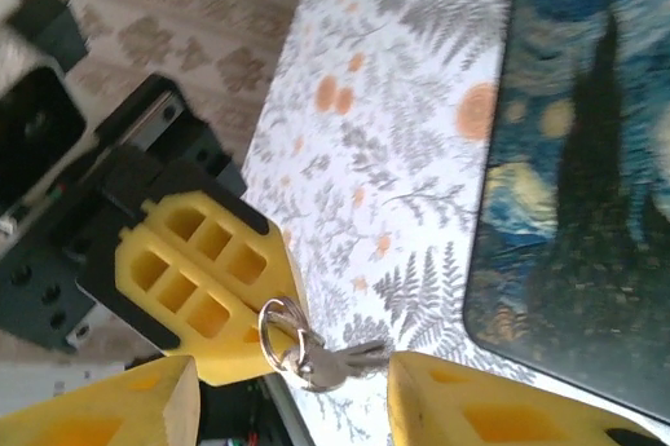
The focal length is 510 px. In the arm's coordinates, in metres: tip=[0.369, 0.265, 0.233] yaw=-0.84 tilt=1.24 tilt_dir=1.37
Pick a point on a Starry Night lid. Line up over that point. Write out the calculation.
Starry Night lid: at (583, 278)
Where the gripper would land: (665, 383)
Error right in the picture: about -0.016 m
Error up in the picture: about 0.036 m
Picture right, in the arm's axes = (cos(yaw), sin(yaw)) = (cos(-0.84), sin(-0.84)) = (0.667, -0.745)
Picture up, in the arm's axes = (-sin(yaw), cos(yaw)) = (0.745, 0.667)
Move = error right * picture right + error up * picture up = -0.016 * (0.667, -0.745) + 0.036 * (0.745, 0.667) = (0.016, 0.036) m
Goal = tip + move = (0.369, 0.265) + (0.016, 0.036) = (0.385, 0.301) m
Length of the move = sqrt(0.016^2 + 0.036^2) = 0.039 m
Lined up already (within 0.02 m)? 0.039 >= 0.02, so no
